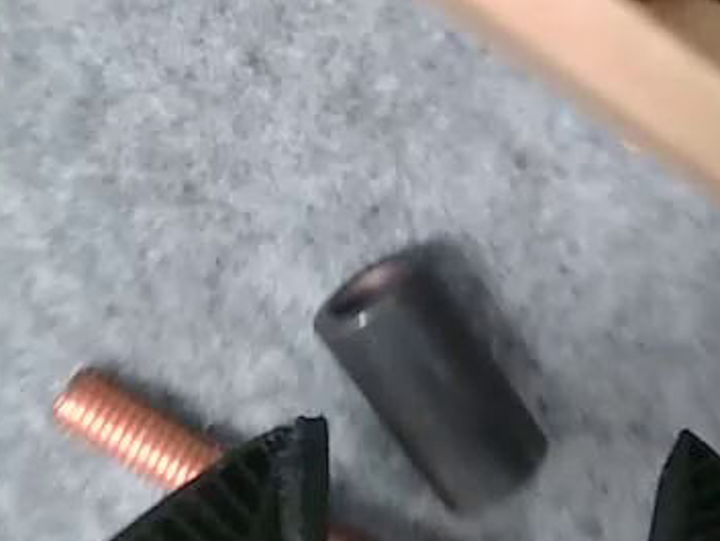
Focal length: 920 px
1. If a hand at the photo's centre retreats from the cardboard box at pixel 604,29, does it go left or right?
Left.
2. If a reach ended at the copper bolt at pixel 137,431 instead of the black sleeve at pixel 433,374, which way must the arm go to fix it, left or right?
Right.
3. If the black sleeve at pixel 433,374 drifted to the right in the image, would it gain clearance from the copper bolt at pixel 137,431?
Yes.
